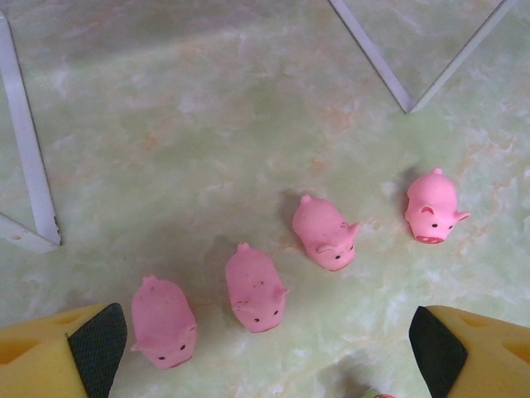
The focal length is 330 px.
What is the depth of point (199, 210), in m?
0.218
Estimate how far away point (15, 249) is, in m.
0.195
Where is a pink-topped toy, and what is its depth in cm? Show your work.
Position in the image: (431, 215)
Endpoints: (417, 179), (447, 236)
Span in the image = √((447 − 417)² + (236 − 179)²) = 64 px
Real span ≈ 4.3 cm
Distance from the camera = focal length × real span / span in the image = 330 × 4.3 / 64 = 22.2 cm
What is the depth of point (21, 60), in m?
0.247
